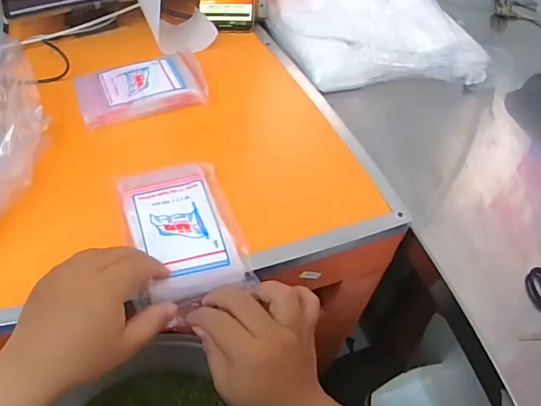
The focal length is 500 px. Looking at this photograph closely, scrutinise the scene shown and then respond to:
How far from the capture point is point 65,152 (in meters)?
0.449

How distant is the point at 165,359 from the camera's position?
0.504 meters

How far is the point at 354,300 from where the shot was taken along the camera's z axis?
0.533m

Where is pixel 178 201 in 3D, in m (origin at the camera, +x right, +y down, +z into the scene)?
(-0.076, -0.001, 0.408)

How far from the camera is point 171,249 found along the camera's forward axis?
1.235 feet

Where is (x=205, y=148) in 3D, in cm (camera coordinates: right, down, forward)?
(-8.4, -7.0, 63.4)

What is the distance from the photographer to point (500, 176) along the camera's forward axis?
56.0 centimetres

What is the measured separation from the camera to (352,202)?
0.864 m

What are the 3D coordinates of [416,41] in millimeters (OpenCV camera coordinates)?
(217, -216, 656)

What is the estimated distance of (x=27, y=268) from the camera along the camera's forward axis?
1.225 feet

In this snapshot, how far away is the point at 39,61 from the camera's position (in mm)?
529

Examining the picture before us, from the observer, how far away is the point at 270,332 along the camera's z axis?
0.340 m
